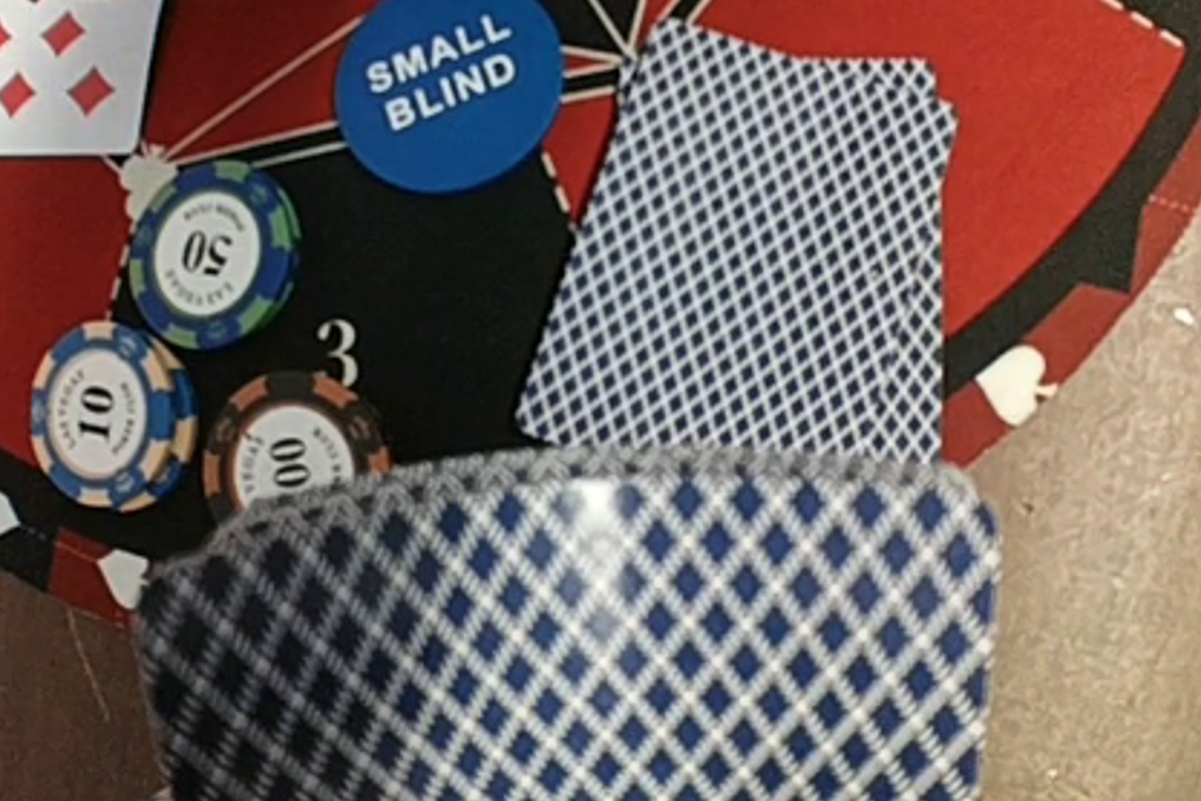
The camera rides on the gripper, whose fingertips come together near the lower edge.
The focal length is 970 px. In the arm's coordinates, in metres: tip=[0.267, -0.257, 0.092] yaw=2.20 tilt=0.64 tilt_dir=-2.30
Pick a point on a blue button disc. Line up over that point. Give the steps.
Blue button disc: at (453, 67)
Spot straight below the gripper: (621, 786)
Offset right in the picture: about -0.046 m
Offset up in the picture: about 0.114 m
Picture right, in the arm's axes = (cos(yaw), sin(yaw)) = (cos(2.20), sin(2.20)) = (-0.589, 0.808)
Picture up, in the arm's axes = (-sin(yaw), cos(yaw)) = (-0.808, -0.589)
Move = offset right * picture right + offset up * picture up = -0.046 * (-0.589, 0.808) + 0.114 * (-0.808, -0.589) = (-0.065, -0.104) m
New position = tip + move = (0.267, -0.257) + (-0.065, -0.104) = (0.202, -0.361) m
Distance to move = sqrt((-0.065)^2 + (-0.104)^2) = 0.123 m
Lined up before moving (within 0.02 m)? 0.123 >= 0.02, so no
